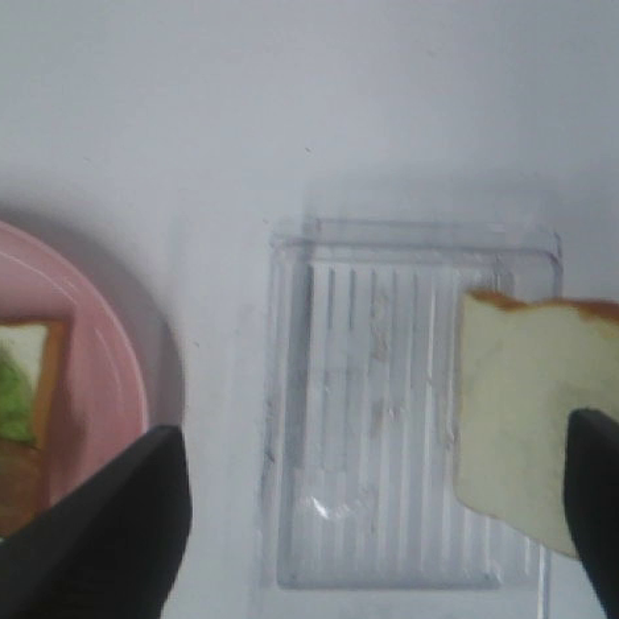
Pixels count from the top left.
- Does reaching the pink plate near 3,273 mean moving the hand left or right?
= left
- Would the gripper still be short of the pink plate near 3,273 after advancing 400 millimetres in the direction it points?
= no
